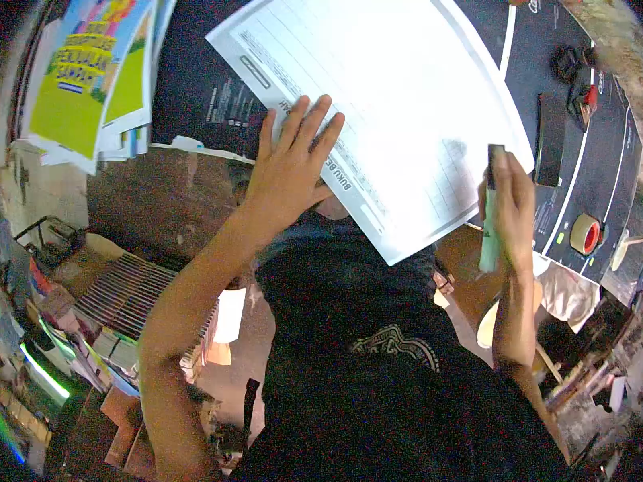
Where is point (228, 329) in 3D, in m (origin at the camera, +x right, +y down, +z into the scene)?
(-0.643, 0.602, 1.527)

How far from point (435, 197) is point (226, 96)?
0.315 metres

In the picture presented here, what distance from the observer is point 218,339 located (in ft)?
5.376

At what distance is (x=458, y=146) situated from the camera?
0.939 ft

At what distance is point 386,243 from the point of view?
354 millimetres

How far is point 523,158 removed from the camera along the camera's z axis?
0.288m

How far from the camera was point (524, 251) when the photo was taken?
0.204 meters

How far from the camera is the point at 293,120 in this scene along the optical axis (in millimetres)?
265

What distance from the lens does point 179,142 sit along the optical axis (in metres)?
0.281

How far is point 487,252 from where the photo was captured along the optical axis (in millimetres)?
277

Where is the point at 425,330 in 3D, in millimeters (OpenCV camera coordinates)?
(160, 141, 341)

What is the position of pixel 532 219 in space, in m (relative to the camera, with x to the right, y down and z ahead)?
(0.240, -0.024, 0.203)

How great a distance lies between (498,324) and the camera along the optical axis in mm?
275
